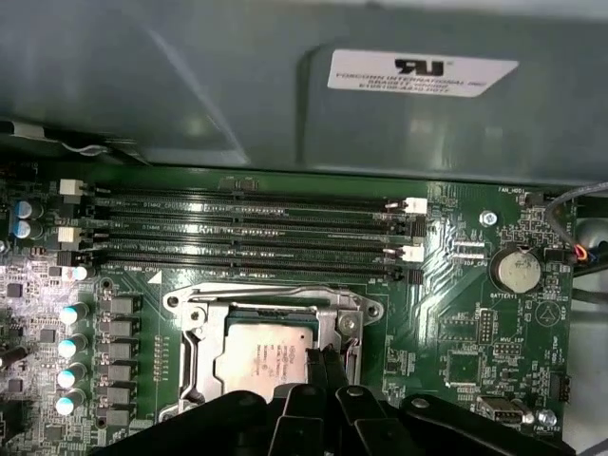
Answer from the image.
Between the cpu cover seen at (275, 309) and pixel (166, 81), the distance is 11.6cm.
From pixel (463, 198) to pixel (317, 353) it is 9.9cm.
In camera coordinates, pixel (180, 320) has a depth of 17.6cm.
From the viewpoint of this photo, the cpu cover seen at (275, 309) is 17.4cm away.
